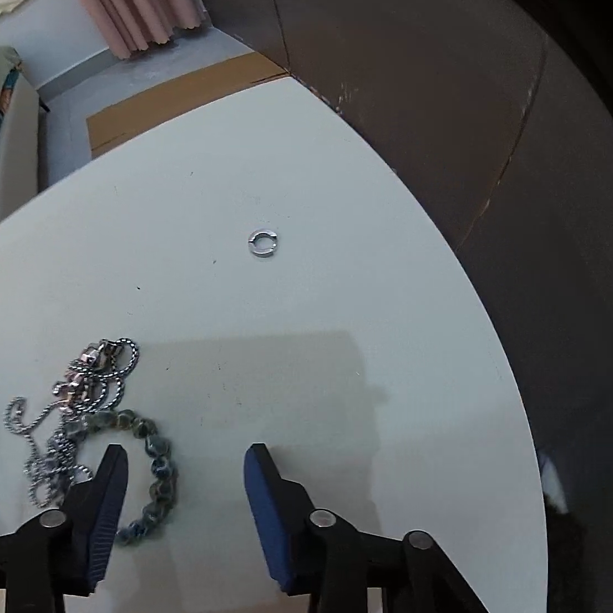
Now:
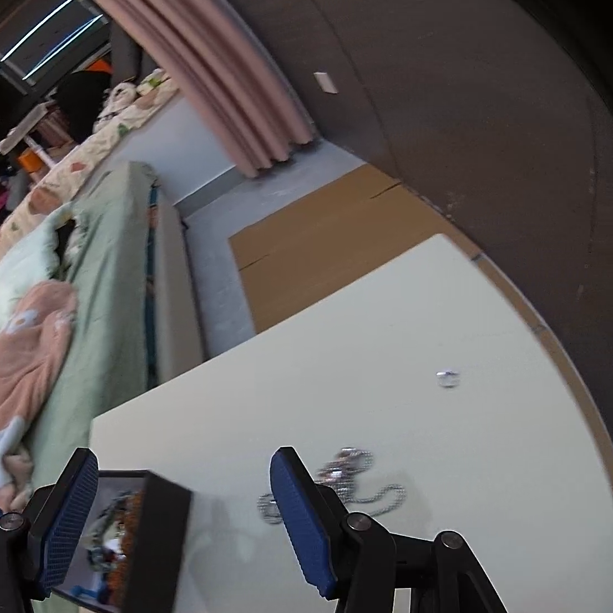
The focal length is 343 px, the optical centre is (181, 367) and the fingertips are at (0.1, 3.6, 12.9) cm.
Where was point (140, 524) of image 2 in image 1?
out of view
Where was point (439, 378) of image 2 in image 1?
[250, 243]
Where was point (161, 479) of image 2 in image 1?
out of view
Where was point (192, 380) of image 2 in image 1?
out of view
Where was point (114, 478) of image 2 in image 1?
out of view
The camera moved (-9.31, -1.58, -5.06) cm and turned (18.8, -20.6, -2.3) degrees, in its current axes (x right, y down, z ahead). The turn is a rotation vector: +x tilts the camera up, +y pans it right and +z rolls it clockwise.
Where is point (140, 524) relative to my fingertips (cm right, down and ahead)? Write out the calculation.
Match in image 1: out of view, so can't triangulate
Depth ≈ 21.7 cm
Right of the camera ≈ -2.8 cm
Down from the camera ≈ 10.8 cm
From the fingertips = (right, down, depth) - fingertips = (-2.8, 10.8, 21.7) - (0.1, 3.6, 12.9) = (-2.9, 7.2, 8.8) cm
If I closed now, would that point be between the fingertips? no
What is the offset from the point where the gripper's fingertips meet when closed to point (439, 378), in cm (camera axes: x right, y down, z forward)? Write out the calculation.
Match in image 1: (250, 243)
Lens distortion: too large to triangulate
Depth ≈ 18.6 cm
Right of the camera ≈ 17.6 cm
Down from the camera ≈ 0.8 cm
From the fingertips = (right, down, depth) - fingertips = (17.6, 0.8, 18.6) - (0.1, 3.6, 12.9) = (17.5, -2.8, 5.7) cm
If I closed now, would that point be between the fingertips? no
